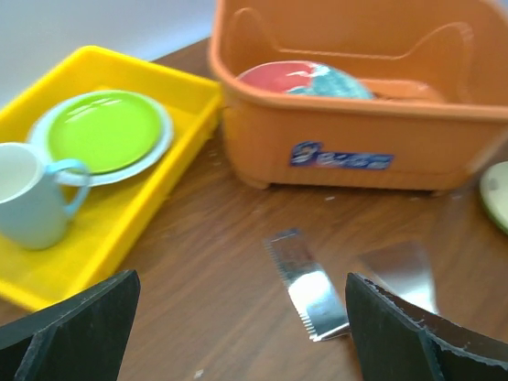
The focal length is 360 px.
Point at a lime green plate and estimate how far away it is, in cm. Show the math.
Location: (109, 128)
Endpoints: (49, 148), (157, 116)
Apparent size = √((157 - 49)² + (148 - 116)²) = 113 px
Physical size ≈ 14.4 cm
Distance = focal length × physical size / apparent size = 360 × 14.4 / 113 = 45.9 cm
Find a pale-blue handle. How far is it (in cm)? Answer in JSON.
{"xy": [68, 164], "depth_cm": 36.5}
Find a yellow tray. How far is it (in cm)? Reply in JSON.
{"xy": [29, 278], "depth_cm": 39.3}
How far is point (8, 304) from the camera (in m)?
0.379
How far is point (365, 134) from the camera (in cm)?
38.0
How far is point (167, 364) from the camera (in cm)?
35.7
